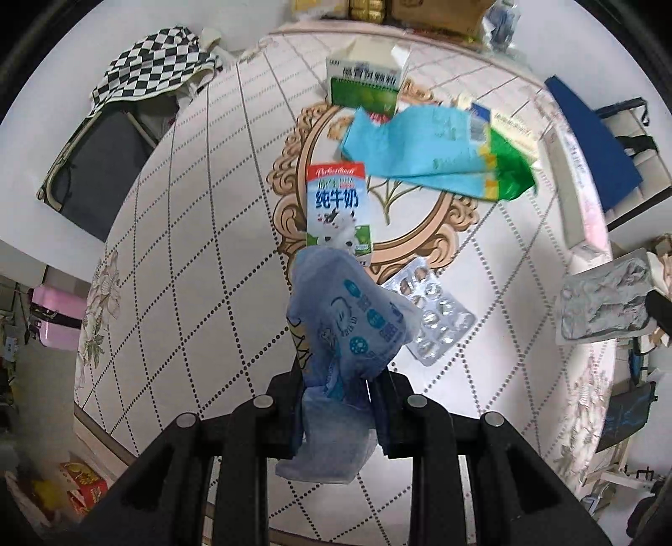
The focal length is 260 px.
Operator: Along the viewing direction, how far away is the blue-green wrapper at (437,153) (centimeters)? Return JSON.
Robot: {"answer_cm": 23.9}
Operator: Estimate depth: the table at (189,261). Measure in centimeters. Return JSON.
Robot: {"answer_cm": 23.4}
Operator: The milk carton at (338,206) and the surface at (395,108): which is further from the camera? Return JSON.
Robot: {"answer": "surface at (395,108)"}
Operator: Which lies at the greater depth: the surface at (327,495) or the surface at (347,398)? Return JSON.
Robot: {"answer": "surface at (327,495)"}
